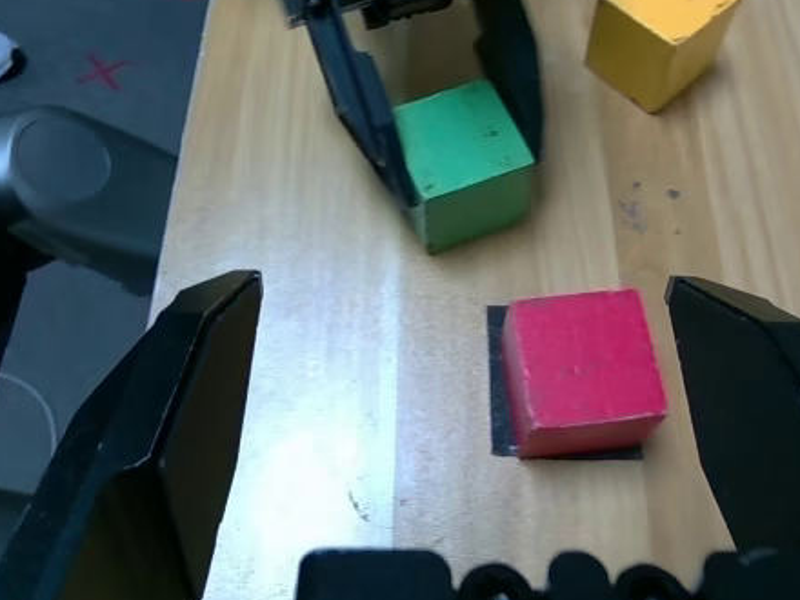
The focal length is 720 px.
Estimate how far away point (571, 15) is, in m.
0.325
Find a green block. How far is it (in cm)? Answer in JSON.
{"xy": [464, 150], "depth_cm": 25.0}
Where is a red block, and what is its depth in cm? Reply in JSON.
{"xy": [586, 391], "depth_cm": 20.6}
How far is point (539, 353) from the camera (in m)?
0.213
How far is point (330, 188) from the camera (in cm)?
28.6
